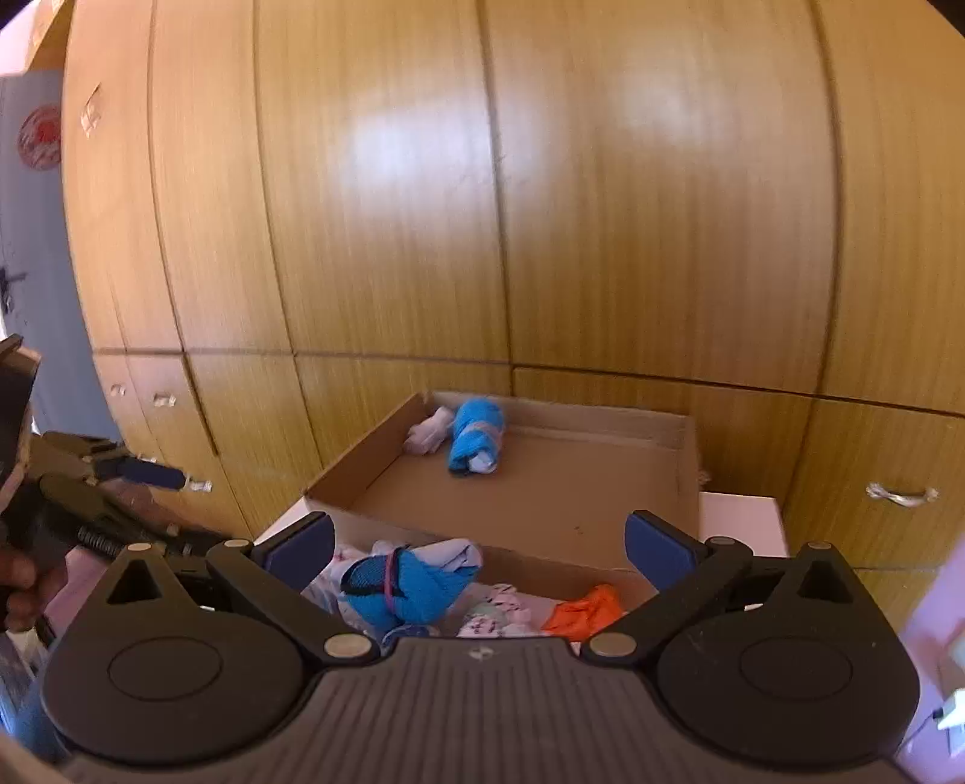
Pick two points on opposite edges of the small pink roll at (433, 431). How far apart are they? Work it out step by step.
Actual span ≈ 6.3 cm
Edge pixels: (404, 452), (452, 419)
Apparent span = sqrt((452 - 404)^2 + (452 - 419)^2) = 58 px
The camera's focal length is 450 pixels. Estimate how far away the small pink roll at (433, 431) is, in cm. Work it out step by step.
Distance = focal length * actual span / apparent span = 450 * 6.3 / 58 = 48.9 cm
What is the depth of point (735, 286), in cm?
33.9
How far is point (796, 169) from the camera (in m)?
0.271
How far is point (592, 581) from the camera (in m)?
0.280
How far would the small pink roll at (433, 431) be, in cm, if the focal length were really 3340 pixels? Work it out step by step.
Distance = focal length * actual span / apparent span = 3340 * 6.3 / 58 = 362.8 cm
